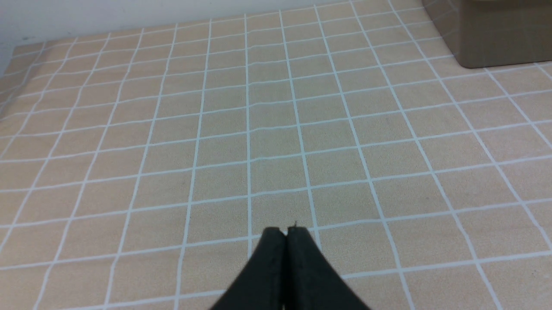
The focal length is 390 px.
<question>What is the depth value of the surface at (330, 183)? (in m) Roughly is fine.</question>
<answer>0.30 meters or so.</answer>
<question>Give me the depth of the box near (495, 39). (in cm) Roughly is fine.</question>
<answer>The camera is 36 centimeters from the box near (495, 39).</answer>
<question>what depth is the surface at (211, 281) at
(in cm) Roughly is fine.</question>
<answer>Depth: 26 centimeters.</answer>
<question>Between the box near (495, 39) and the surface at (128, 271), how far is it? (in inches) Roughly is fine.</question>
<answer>My estimate is 14 inches.</answer>
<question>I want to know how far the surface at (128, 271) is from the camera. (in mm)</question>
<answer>About 268 millimeters.</answer>
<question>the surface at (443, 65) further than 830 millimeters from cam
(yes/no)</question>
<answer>No</answer>
